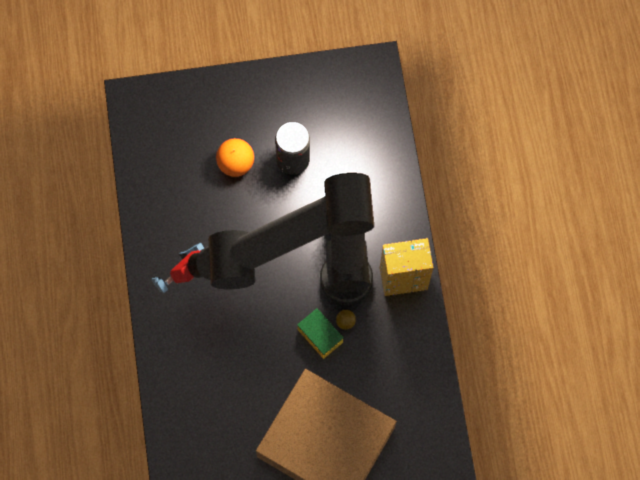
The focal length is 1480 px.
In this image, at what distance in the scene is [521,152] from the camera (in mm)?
4032

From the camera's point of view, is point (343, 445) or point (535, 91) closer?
point (343, 445)

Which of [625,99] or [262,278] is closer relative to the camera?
[262,278]

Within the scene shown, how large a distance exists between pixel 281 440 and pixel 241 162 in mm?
626

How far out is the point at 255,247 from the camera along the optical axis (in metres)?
2.85

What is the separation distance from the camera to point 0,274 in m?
3.92

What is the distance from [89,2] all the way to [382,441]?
1.73 meters

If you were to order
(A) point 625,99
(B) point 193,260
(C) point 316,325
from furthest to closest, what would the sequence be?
(A) point 625,99 > (C) point 316,325 > (B) point 193,260

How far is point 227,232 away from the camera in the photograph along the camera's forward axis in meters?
2.90

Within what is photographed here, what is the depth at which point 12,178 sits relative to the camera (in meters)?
4.00

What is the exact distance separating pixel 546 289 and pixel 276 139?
3.445 ft

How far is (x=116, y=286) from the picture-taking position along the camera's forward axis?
391.0 centimetres

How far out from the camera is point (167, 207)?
10.830 ft

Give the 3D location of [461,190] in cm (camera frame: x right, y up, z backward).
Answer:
(38.3, 13.4, -399.8)

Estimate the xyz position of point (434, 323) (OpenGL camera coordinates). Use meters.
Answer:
(0.250, -0.182, -3.223)

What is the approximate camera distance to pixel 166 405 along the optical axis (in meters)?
3.16

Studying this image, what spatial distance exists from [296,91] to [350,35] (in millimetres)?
795
